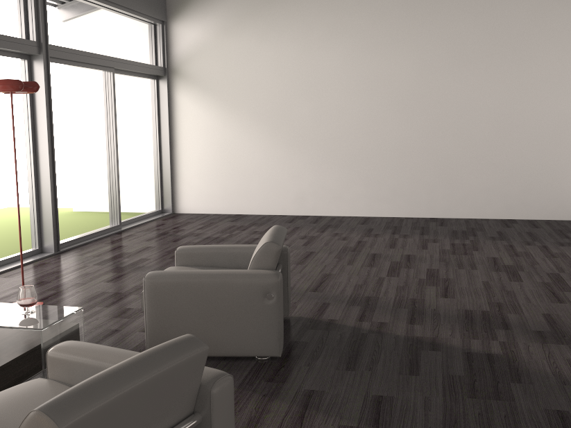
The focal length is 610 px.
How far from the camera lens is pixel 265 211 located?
32.1 feet

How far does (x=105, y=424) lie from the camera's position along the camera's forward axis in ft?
5.71

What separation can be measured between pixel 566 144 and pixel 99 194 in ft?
24.2

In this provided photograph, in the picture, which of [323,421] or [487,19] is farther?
[487,19]

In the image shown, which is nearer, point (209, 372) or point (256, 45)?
point (209, 372)

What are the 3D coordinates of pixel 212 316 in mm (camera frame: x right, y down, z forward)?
(-434, 612, 3708)

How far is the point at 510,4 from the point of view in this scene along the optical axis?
848 centimetres

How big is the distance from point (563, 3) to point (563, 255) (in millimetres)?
3932

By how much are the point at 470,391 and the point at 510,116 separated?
632 centimetres

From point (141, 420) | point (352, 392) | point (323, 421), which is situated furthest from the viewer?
point (352, 392)

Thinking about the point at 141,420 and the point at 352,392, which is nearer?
the point at 141,420

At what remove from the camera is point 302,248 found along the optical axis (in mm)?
7080

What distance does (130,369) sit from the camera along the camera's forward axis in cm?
184

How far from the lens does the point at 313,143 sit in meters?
9.44

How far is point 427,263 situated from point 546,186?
3.52 m

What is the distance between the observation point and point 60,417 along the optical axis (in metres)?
1.59

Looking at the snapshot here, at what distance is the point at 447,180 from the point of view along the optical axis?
904cm

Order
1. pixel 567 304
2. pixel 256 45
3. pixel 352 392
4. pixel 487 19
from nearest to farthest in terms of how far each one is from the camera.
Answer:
pixel 352 392, pixel 567 304, pixel 487 19, pixel 256 45

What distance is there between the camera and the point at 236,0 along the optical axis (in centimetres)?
940

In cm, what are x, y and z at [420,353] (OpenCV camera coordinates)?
(84, 86, 383)

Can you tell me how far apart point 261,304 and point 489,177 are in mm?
6166

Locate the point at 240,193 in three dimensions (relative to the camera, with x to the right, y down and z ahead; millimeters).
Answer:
(-720, -323, 9835)

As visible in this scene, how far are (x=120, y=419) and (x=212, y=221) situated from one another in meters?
7.43
